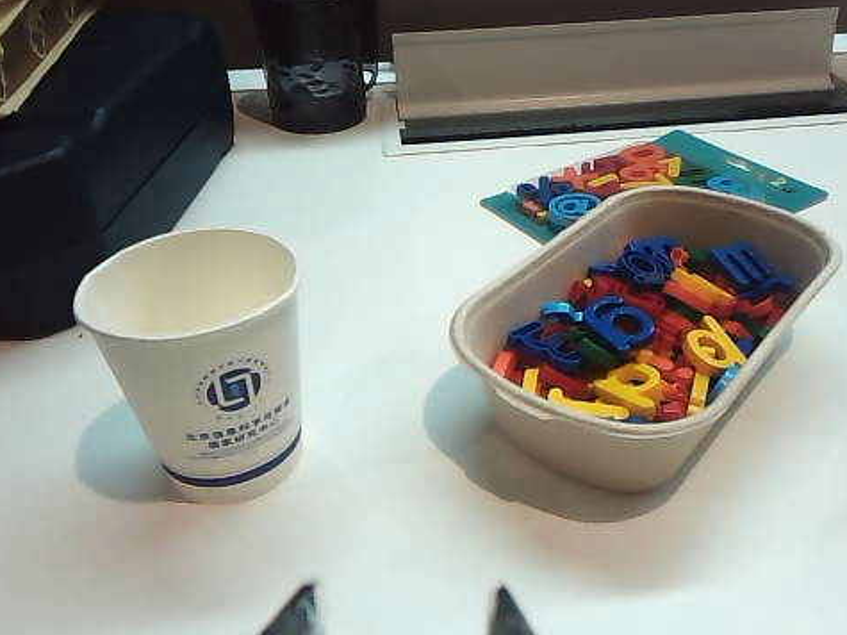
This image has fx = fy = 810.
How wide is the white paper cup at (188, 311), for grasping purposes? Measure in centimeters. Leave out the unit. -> 6.2
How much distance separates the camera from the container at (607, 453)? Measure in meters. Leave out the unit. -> 0.284
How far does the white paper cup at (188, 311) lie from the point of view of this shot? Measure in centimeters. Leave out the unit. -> 31.7
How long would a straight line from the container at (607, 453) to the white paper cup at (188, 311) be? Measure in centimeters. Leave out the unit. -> 17.0
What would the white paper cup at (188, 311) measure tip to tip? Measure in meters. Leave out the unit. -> 0.101
